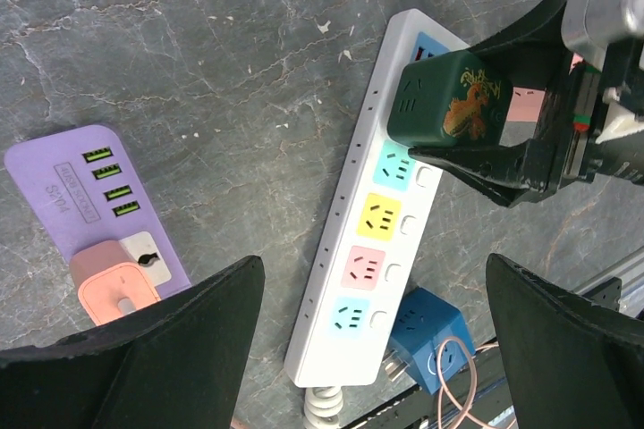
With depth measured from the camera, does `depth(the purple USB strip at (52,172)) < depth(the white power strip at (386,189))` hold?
yes

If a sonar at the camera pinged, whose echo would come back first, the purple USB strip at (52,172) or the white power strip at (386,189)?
the purple USB strip

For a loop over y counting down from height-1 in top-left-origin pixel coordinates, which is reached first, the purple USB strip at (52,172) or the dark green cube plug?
the purple USB strip

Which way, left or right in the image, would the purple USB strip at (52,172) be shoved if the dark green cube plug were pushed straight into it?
left

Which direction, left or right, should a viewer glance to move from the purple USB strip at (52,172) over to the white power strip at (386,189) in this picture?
right

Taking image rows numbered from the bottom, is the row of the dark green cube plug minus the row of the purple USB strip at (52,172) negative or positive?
positive

